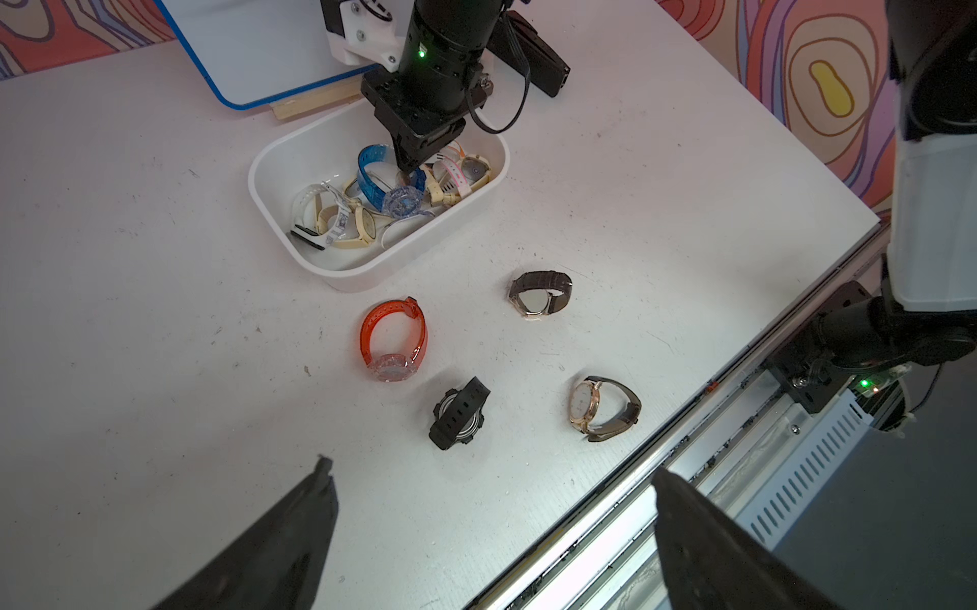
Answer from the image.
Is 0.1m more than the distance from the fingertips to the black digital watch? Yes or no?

No.

